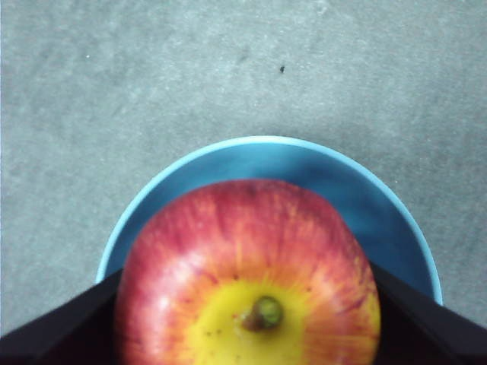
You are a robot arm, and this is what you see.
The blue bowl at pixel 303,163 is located 2 inches from the end effector's fingertips.
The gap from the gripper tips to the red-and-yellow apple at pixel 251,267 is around 2 inches.
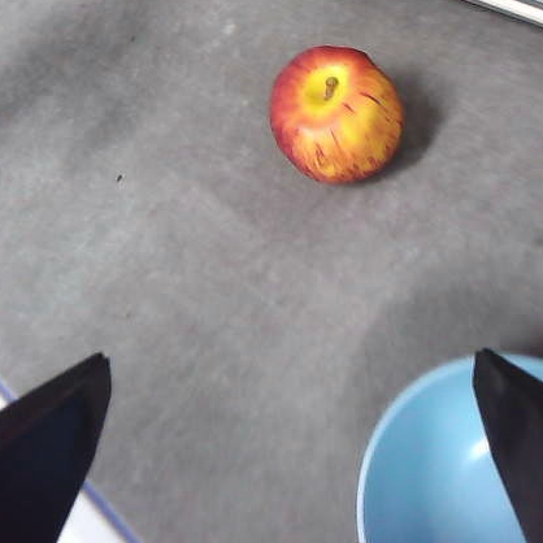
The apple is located 8 inches from the end effector's fingertips.
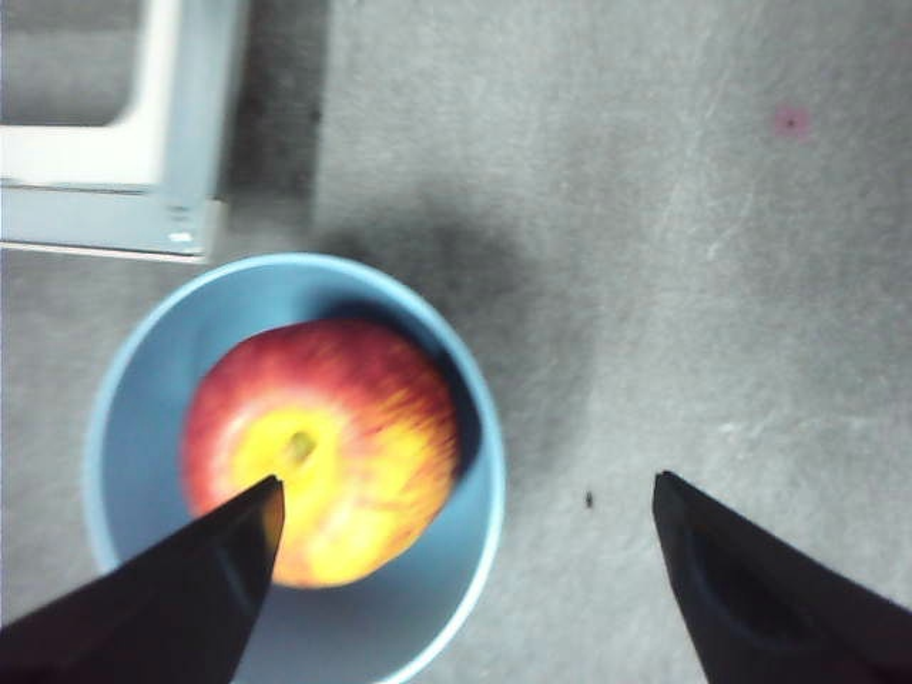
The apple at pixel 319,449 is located 2 inches from the end effector's fingertips.
